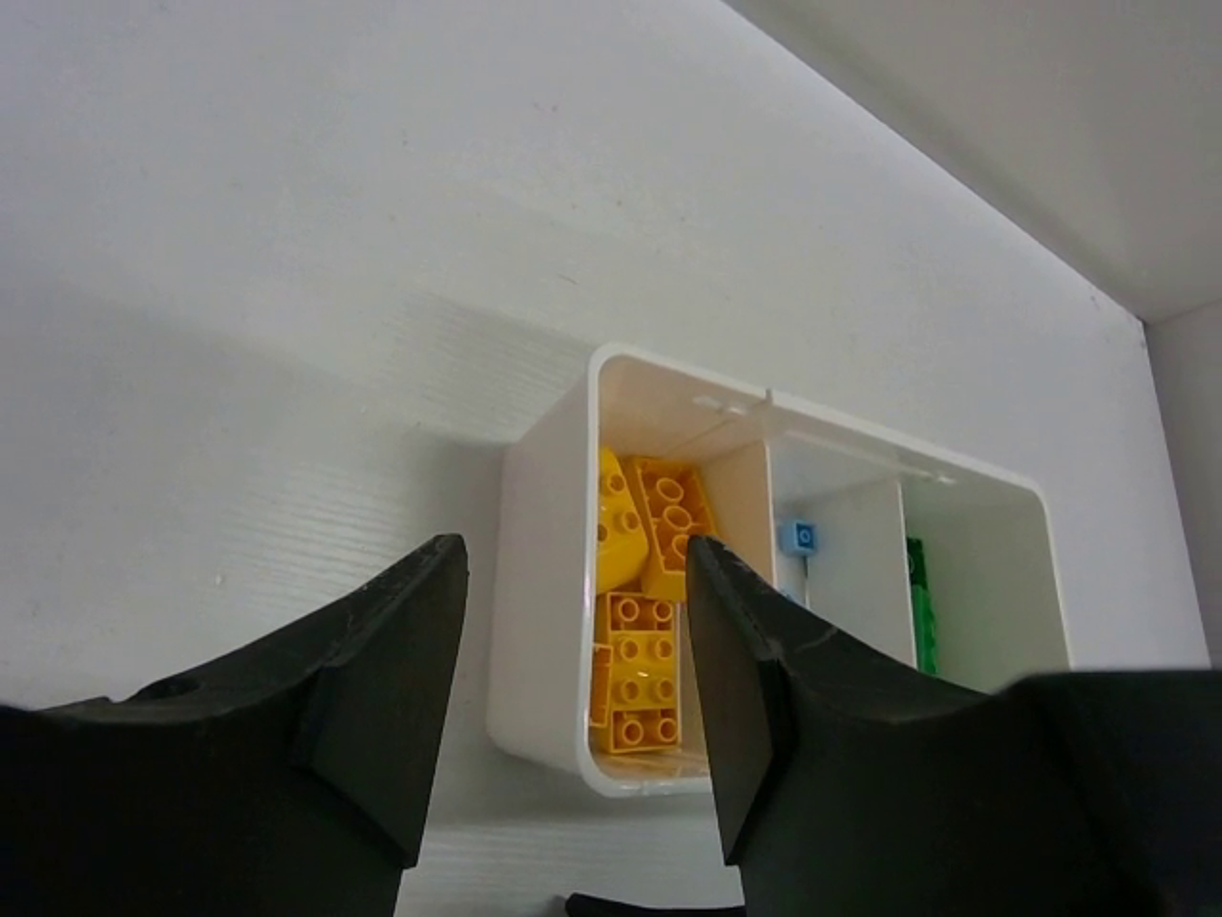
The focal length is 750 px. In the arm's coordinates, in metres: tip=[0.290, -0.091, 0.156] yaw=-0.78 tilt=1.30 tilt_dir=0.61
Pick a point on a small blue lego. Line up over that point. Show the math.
Small blue lego: at (795, 535)
Spot straight below the gripper: (370, 640)
Gap right in the image ≈ 0.207 m
Gap up in the image ≈ 0.065 m
Image right, in the arm's axes = (cos(yaw), sin(yaw)) = (cos(-0.78), sin(-0.78)) = (0.711, -0.703)
Image up, in the arm's axes = (-sin(yaw), cos(yaw)) = (0.703, 0.711)
Move = gap right * image right + gap up * image up = 0.207 * (0.711, -0.703) + 0.065 * (0.703, 0.711) = (0.193, -0.099) m
New position = tip + move = (0.290, -0.091) + (0.193, -0.099) = (0.483, -0.190) m
Distance to move = sqrt(0.193^2 + (-0.099)^2) = 0.217 m
Lined up to begin with (within 0.02 m)? 0.217 >= 0.02, so no
